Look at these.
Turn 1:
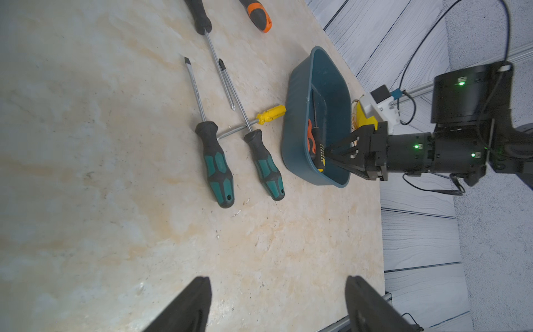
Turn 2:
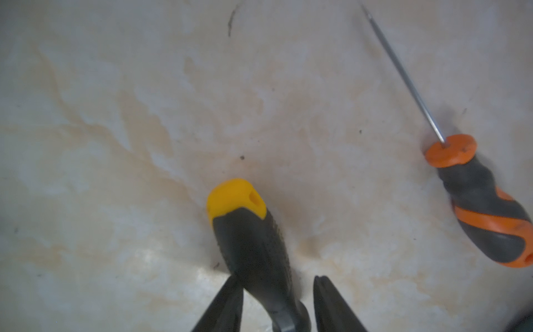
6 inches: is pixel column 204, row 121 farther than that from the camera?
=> Nope.
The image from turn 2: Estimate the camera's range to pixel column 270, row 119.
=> That's 3 inches.
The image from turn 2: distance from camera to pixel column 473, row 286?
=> Estimated at 5 inches.
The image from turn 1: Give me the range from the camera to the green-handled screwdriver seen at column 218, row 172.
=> I'd say 9 inches.
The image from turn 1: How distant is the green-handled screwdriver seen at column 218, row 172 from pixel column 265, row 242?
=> They're about 5 inches apart.
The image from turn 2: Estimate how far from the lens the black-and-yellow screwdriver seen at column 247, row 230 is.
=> It's about 3 inches away.
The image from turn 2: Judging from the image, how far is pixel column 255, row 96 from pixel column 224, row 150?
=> About 1 inch.
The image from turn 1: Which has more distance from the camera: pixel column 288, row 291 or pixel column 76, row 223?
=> Looks like pixel column 288, row 291.
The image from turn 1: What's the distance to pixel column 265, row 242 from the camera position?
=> Around 11 inches.
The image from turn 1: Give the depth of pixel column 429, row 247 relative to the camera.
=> I'd say 25 inches.
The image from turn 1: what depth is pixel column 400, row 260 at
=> Approximately 27 inches.
